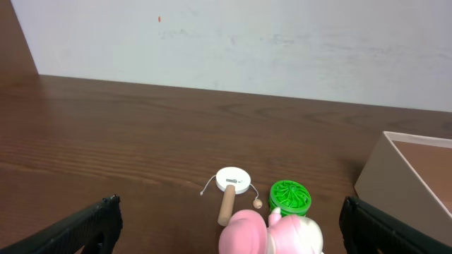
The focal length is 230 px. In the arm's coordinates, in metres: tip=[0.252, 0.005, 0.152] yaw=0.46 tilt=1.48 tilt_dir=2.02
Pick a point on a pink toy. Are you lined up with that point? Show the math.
Pink toy: pixel (272, 233)
Where the gripper would land, going straight down: below the picture
Offset right in the picture ≈ 0.057 m
Offset up in the picture ≈ 0.079 m
Picture right, in the arm's axes = (cos(yaw), sin(yaw)) = (cos(0.46), sin(0.46)) = (0.896, 0.444)
Picture up, in the arm's axes = (-sin(yaw), cos(yaw)) = (-0.444, 0.896)
Move = offset right * picture right + offset up * picture up = 0.057 * (0.896, 0.444) + 0.079 * (-0.444, 0.896) = (0.016, 0.096) m
New position = tip + move = (0.252, 0.005) + (0.016, 0.096) = (0.268, 0.101) m
Distance to move = sqrt(0.016^2 + 0.096^2) = 0.097 m
Lined up (within 0.02 m)? 0.097 >= 0.02, so no
